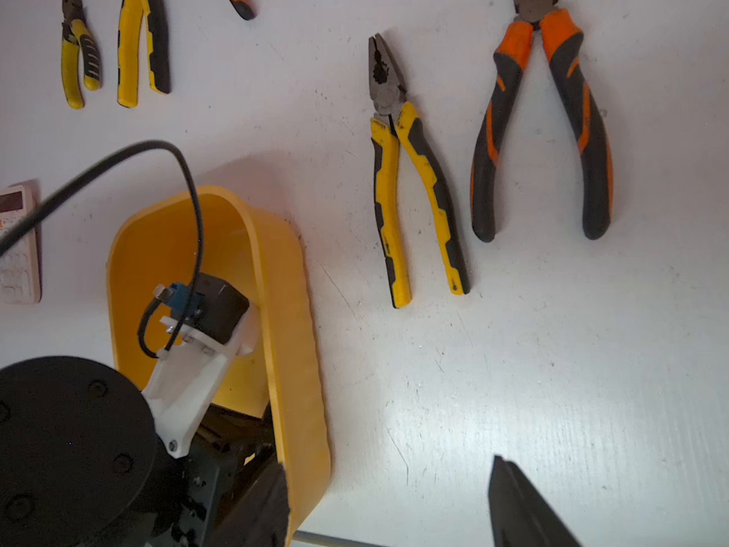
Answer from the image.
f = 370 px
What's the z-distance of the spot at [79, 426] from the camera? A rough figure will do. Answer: About 14 centimeters.
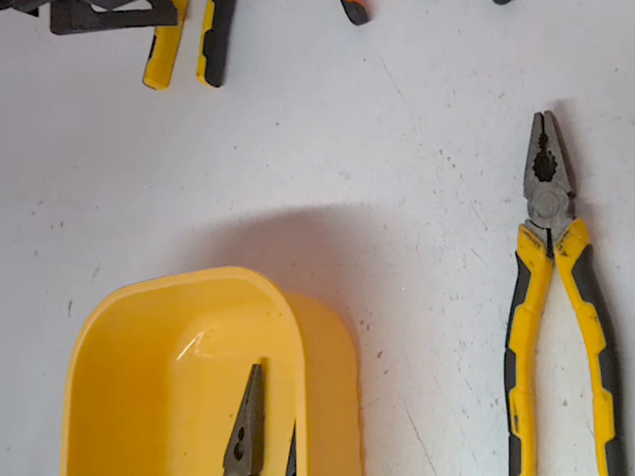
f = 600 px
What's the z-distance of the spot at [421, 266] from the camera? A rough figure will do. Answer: About 32 centimeters.
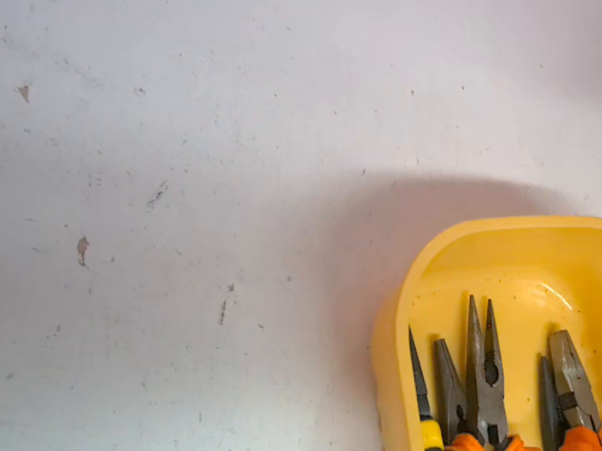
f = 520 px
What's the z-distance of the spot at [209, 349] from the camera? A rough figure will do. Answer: About 25 centimeters.
